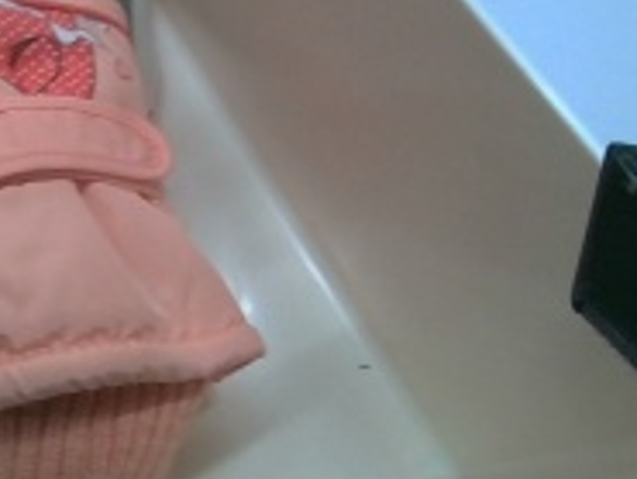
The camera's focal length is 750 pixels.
Camera distance of the pink winter glove near (12, 191)? 5.9 in
Say the depth of pixel (25, 39). 6.8 in
What's the distance to pixel (160, 308) from the camera position? 6.4 in
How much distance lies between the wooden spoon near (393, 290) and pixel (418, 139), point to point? Not in view
